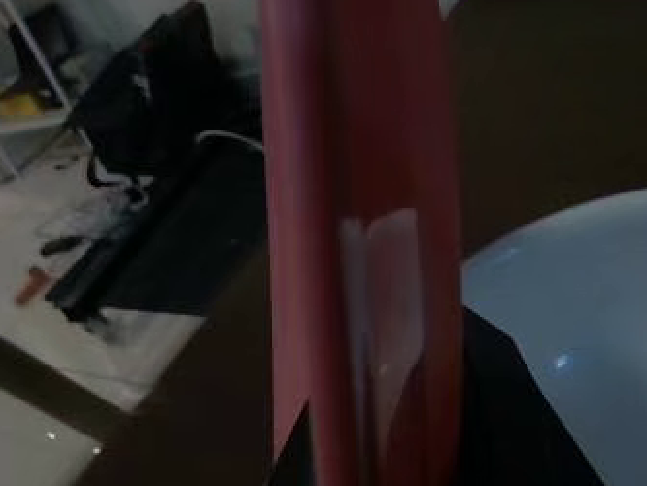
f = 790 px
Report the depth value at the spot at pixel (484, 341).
8.6 cm.
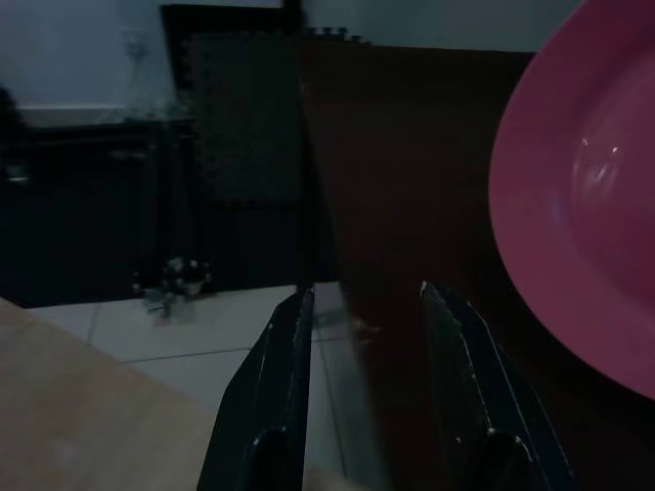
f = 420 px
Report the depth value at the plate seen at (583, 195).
21.2 cm.
